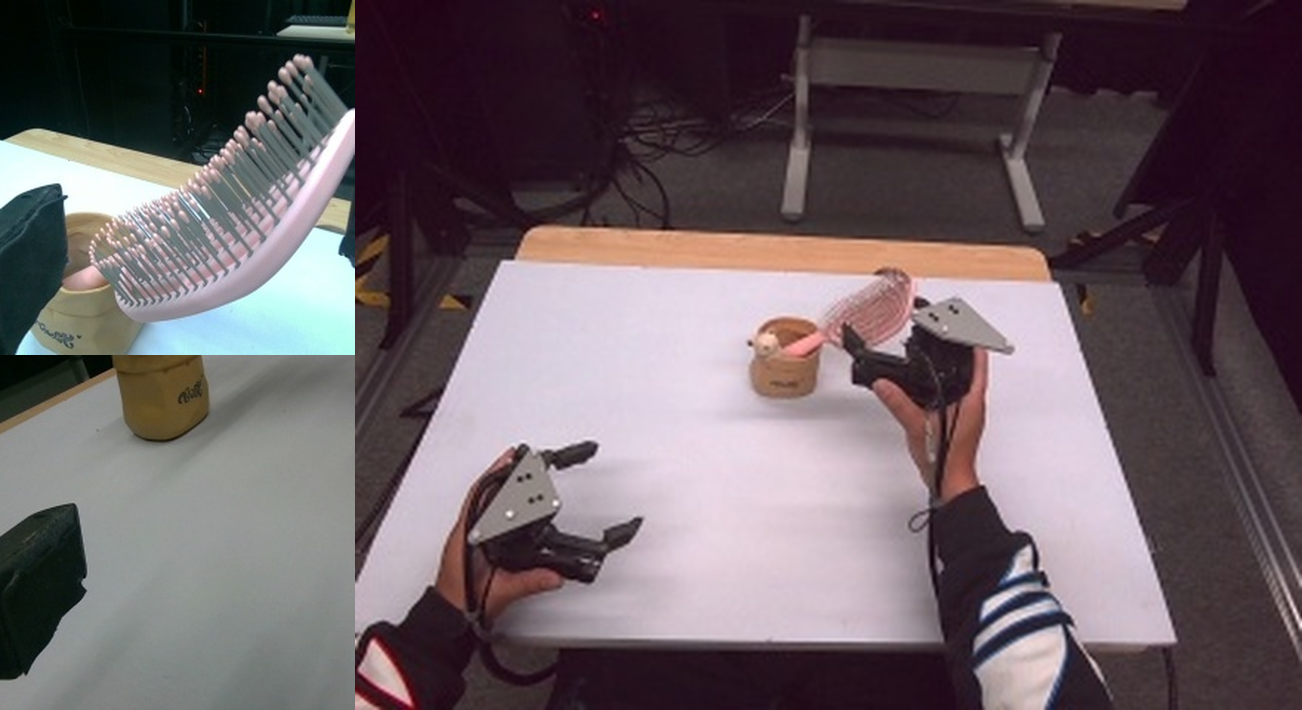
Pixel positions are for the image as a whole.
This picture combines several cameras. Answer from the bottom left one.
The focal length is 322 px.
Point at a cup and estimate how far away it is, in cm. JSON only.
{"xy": [161, 392], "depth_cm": 26.3}
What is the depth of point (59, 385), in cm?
165.7
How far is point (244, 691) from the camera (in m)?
0.131
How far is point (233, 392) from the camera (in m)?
0.351
